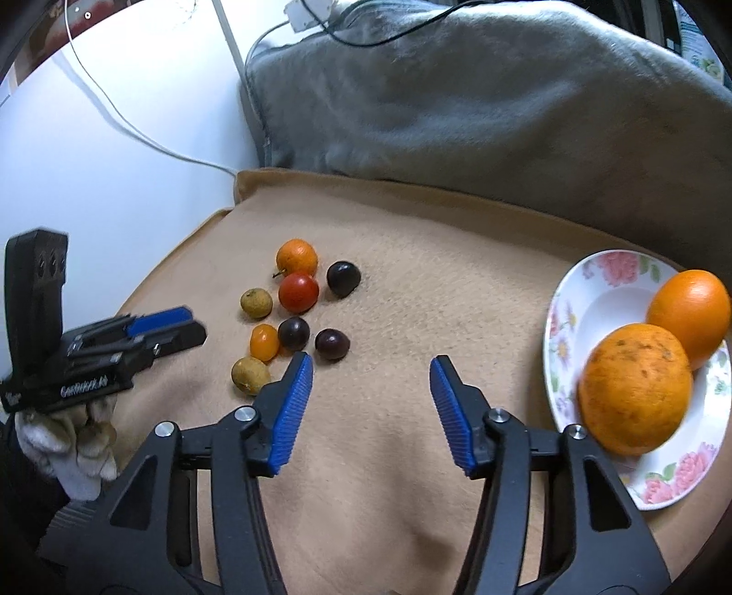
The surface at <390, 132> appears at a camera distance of 22 centimetres.
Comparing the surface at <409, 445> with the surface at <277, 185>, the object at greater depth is the surface at <277, 185>.
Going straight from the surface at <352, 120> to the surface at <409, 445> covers 28 centimetres.
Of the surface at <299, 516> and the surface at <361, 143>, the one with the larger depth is the surface at <361, 143>.
